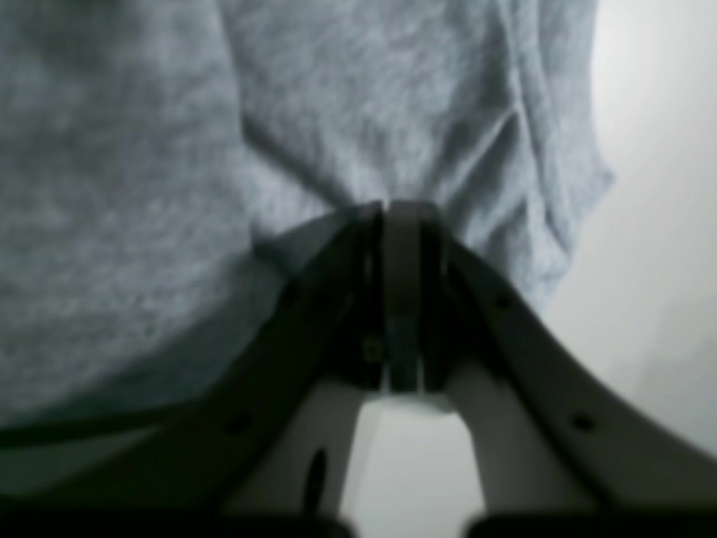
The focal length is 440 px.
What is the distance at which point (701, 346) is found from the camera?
0.542 ft

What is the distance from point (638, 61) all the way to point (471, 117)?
0.062 metres

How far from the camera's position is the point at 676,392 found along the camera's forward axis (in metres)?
0.165

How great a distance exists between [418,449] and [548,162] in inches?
3.48

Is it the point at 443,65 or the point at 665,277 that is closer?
the point at 443,65

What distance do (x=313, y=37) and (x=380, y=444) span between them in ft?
0.329

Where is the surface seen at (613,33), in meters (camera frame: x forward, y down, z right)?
(0.118, -0.068, 0.073)

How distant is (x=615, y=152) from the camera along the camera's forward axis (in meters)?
0.128

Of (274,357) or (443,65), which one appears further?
(443,65)

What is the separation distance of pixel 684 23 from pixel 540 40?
0.059m

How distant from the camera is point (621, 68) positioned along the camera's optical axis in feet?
0.399

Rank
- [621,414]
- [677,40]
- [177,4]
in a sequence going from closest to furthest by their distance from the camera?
[621,414] → [177,4] → [677,40]

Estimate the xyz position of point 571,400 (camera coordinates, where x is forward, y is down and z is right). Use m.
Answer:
(0.058, 0.018, 0.029)

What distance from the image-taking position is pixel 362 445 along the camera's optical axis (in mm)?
118

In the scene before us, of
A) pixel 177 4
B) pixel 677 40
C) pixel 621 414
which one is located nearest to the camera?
pixel 621 414

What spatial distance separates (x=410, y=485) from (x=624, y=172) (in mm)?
116

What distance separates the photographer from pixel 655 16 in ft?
0.402

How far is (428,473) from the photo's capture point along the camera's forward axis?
128 millimetres

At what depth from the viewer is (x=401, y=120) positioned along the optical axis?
0.106m

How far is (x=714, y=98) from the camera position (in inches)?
5.44

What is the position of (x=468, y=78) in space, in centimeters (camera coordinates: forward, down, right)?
(10.8, -4.8, 2.8)

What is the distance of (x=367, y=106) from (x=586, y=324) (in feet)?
0.324
